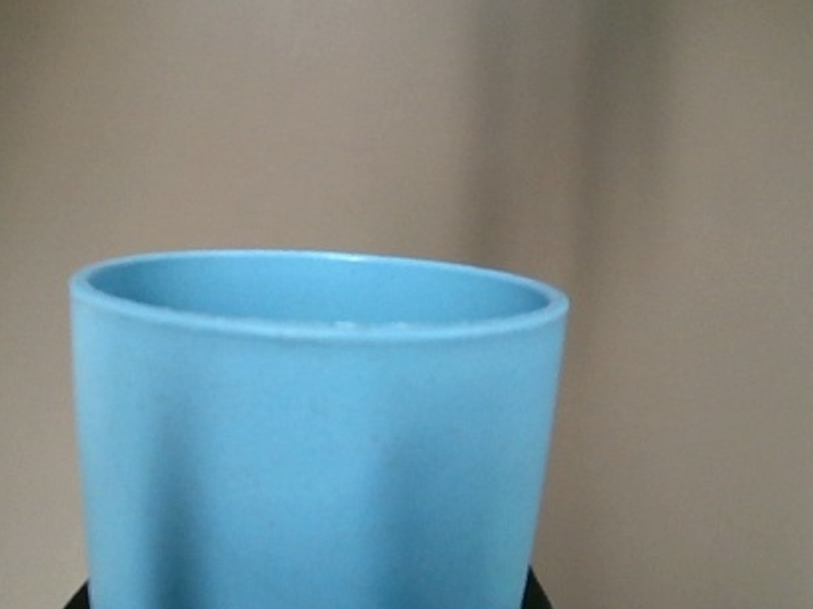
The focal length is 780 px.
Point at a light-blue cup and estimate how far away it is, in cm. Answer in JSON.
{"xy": [316, 428], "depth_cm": 9.0}
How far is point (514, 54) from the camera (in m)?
0.57
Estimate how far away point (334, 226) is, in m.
0.52
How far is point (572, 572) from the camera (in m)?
0.47
